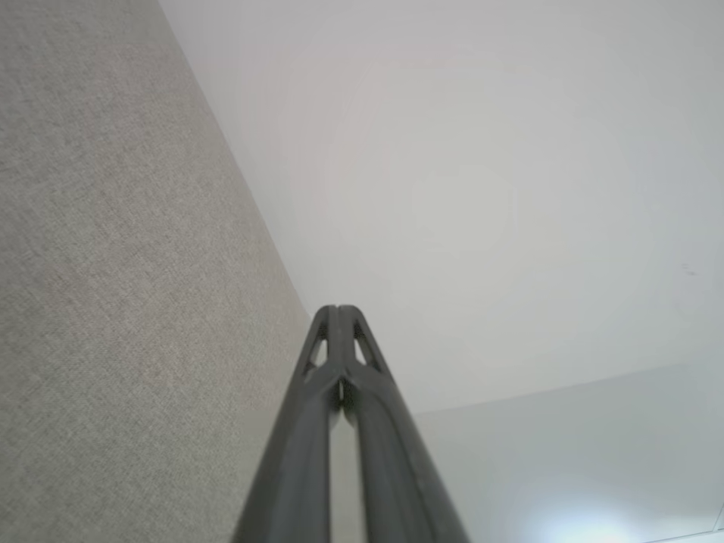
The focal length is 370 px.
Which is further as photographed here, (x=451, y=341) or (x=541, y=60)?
(x=451, y=341)

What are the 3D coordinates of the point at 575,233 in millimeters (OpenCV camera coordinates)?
(348, -62, 626)

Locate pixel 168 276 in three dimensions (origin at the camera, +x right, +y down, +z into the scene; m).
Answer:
(-0.126, 0.004, 0.237)

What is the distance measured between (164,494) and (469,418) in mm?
836

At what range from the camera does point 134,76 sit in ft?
0.85

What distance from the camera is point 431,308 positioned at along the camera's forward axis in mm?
733

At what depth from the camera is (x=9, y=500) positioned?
0.422 ft

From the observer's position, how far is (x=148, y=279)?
0.22m

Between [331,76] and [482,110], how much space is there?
0.22 m

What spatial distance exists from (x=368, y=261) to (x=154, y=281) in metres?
0.48

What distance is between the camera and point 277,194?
610 millimetres

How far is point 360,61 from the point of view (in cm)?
50.2

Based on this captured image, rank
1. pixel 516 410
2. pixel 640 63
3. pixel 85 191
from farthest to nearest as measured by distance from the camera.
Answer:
pixel 516 410 > pixel 640 63 > pixel 85 191

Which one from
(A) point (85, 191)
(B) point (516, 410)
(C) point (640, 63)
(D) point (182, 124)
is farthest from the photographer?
(B) point (516, 410)

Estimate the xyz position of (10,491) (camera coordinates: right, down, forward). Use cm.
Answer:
(-13.2, 8.4, 13.0)

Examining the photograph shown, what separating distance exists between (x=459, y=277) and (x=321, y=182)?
0.986 feet

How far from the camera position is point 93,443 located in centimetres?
16.4

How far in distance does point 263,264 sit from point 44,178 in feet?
0.78

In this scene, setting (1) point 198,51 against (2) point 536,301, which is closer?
(1) point 198,51

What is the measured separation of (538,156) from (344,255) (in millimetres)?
342

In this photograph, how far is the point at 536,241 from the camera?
0.64 metres

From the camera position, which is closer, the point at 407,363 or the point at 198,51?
the point at 198,51

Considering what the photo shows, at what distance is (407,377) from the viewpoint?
0.84 metres
